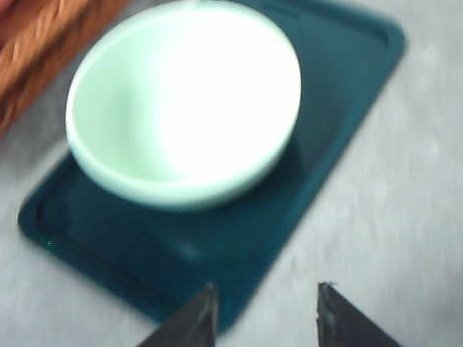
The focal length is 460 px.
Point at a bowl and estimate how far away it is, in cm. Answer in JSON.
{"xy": [183, 105], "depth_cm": 31.1}
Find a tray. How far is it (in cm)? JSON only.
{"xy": [150, 256], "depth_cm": 28.1}
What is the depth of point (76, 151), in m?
0.252
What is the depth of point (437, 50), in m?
0.329
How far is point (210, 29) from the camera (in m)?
0.292
